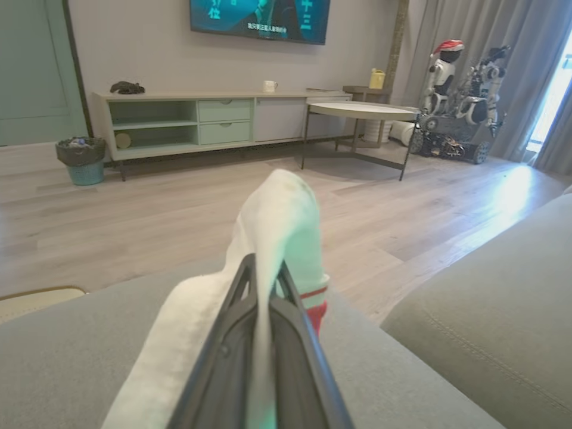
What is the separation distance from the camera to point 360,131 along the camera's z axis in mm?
3304

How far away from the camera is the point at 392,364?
0.339 metres

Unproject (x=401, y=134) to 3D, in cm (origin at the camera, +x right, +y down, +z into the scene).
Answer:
(123.6, -85.8, 335.6)

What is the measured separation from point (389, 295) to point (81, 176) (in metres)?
1.781

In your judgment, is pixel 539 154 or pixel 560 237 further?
pixel 539 154

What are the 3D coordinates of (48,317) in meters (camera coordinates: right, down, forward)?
(-0.326, 0.141, 0.360)

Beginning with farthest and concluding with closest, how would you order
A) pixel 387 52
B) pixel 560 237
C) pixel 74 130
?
pixel 387 52 > pixel 74 130 > pixel 560 237

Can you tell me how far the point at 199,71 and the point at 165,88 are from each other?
28.9cm

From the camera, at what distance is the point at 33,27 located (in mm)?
2114

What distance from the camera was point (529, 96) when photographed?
113.68 inches

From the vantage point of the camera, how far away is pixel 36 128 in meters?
2.342

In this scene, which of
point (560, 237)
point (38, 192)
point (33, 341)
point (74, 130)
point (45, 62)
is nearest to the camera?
point (33, 341)

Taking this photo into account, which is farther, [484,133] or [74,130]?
[484,133]

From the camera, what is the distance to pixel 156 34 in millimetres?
1918

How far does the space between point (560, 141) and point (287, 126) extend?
95.85 inches

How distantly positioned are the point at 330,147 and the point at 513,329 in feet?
8.922

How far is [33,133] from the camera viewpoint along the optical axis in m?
2.342

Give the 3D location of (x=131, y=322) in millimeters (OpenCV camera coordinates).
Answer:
(-199, 140, 354)

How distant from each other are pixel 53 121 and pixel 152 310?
2890mm

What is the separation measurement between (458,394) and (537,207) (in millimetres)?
2161

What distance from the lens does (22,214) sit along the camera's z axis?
132.3 centimetres

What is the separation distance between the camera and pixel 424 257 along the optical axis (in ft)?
4.198

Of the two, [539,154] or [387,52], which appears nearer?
[539,154]
